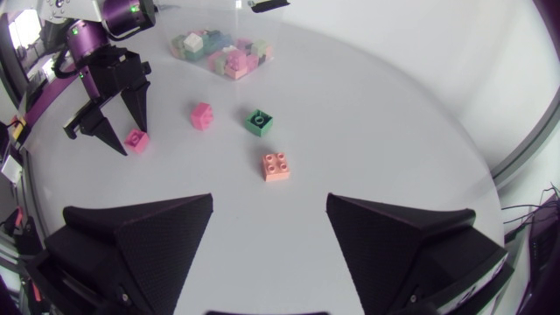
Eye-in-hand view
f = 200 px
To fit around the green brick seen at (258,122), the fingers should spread 1.5 inches.
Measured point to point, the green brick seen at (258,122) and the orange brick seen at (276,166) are 3.3 inches apart.
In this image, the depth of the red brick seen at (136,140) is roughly 10.3 inches.
